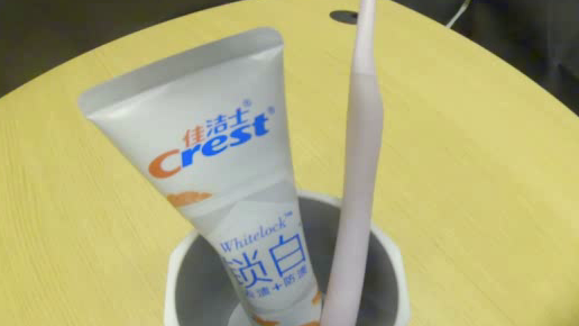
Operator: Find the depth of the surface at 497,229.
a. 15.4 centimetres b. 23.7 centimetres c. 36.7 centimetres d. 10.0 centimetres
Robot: b
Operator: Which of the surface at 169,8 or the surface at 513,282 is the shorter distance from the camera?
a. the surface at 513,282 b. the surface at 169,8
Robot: a
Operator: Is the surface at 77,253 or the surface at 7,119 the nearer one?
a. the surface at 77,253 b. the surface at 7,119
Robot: a
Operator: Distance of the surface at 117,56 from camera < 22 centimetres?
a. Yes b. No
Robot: b
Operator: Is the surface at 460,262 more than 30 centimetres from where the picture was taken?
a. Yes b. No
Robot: b
